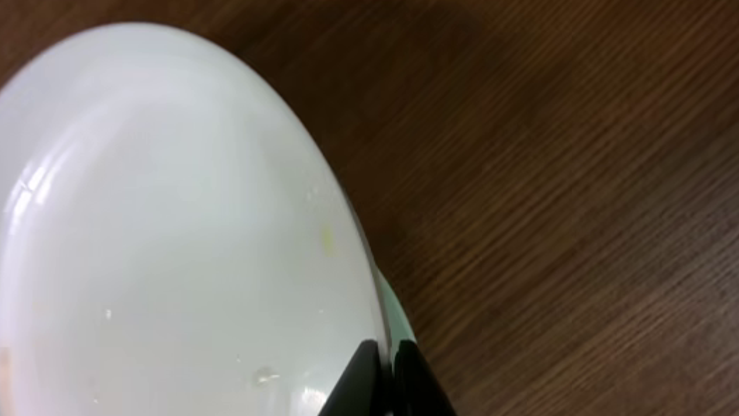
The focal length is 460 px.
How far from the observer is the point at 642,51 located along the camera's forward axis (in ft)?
0.514

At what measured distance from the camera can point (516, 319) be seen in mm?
165

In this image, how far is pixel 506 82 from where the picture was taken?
16.5 cm

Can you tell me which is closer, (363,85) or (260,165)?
(260,165)

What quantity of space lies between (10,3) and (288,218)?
0.588ft

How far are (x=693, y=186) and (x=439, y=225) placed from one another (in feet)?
0.296

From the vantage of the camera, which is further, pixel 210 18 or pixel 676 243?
pixel 210 18

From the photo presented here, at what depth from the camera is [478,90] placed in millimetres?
167

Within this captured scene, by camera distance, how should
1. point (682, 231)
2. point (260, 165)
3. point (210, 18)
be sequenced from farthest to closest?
point (210, 18) → point (682, 231) → point (260, 165)

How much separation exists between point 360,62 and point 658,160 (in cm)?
11.4

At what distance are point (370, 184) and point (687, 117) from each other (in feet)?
0.381

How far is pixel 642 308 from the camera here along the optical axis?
157 mm

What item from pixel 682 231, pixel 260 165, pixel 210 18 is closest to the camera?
pixel 260 165

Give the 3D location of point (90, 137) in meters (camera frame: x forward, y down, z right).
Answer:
(0.151, -0.023, -0.091)

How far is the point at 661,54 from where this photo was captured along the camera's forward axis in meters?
0.156

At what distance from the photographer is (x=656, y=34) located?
0.511 feet

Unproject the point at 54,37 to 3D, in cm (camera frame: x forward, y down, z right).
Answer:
(19.8, -7.4, -13.6)

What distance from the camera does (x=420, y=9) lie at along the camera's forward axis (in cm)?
17.0

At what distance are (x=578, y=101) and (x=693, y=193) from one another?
2.01 inches

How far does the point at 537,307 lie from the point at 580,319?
1.6 centimetres

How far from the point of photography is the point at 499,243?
0.544ft

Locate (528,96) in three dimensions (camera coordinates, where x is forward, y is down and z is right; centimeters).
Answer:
(16.4, -4.1, 5.9)

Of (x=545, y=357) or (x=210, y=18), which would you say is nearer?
(x=545, y=357)
